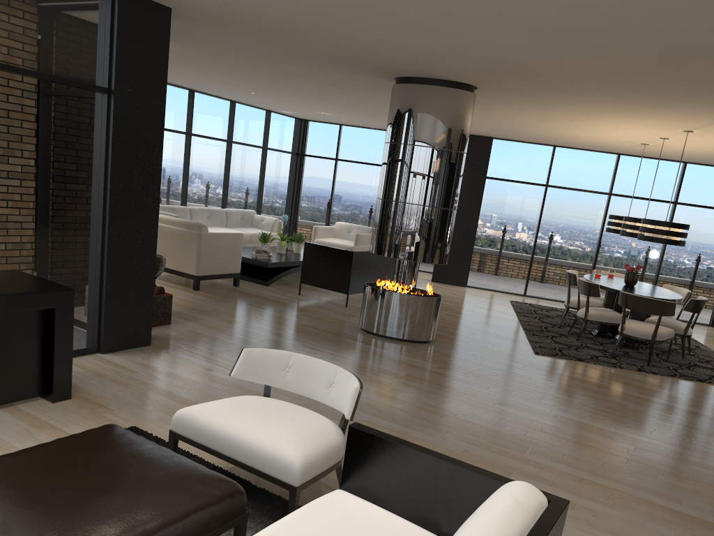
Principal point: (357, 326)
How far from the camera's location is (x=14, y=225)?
425 centimetres

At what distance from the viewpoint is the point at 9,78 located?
3998 mm

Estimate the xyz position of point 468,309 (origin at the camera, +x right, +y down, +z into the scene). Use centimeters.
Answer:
(170, -27, 933)

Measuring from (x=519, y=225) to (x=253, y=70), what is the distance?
5.92 meters

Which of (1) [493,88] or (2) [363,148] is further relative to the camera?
(2) [363,148]

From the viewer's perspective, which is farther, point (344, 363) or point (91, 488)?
point (344, 363)

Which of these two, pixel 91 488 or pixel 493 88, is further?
pixel 493 88

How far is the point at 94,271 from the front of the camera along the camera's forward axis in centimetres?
487

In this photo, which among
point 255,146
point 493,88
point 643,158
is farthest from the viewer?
point 255,146

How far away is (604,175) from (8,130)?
9616 mm

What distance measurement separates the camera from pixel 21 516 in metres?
1.94

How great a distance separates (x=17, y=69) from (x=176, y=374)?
2323mm

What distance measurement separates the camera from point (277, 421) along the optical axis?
2.99 metres

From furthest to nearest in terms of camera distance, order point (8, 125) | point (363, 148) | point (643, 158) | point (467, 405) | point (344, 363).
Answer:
point (363, 148)
point (643, 158)
point (344, 363)
point (467, 405)
point (8, 125)

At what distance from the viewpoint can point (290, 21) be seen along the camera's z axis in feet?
15.4

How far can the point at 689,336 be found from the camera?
25.9 ft

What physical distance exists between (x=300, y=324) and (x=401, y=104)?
2584mm

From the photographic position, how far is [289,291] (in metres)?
8.77

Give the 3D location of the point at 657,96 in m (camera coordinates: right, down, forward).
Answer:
(2.70, -2.07, 5.54)

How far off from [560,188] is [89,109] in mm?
8656

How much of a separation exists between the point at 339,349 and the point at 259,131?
23.3 ft

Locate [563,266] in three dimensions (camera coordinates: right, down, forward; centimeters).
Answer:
(379, -111, 1130)

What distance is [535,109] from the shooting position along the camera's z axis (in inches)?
284
